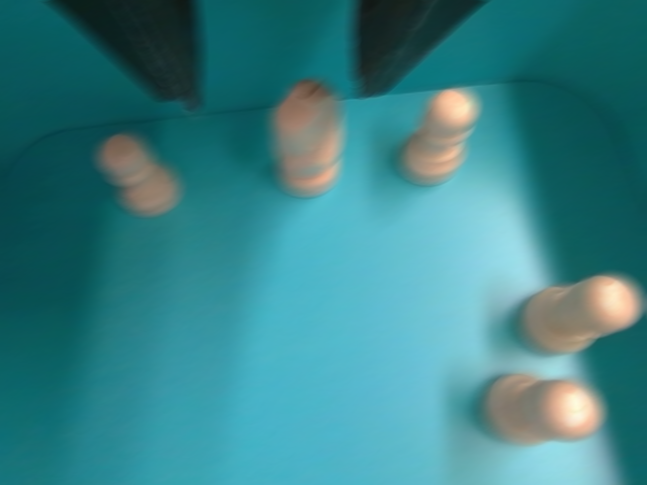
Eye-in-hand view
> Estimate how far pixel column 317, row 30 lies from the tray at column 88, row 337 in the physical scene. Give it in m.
approximately 0.100 m
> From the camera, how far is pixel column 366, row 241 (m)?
approximately 0.128 m
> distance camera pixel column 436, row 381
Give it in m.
approximately 0.116 m
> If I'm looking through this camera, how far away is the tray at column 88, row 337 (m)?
approximately 0.117 m
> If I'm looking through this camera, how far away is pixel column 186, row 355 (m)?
approximately 0.116 m
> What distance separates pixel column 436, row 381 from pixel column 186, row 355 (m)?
approximately 0.063 m
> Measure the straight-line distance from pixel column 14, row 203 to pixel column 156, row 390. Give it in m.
approximately 0.071 m
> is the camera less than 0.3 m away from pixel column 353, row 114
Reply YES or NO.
YES
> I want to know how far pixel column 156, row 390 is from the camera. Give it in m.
approximately 0.114 m
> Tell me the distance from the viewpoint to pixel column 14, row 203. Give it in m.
approximately 0.128 m
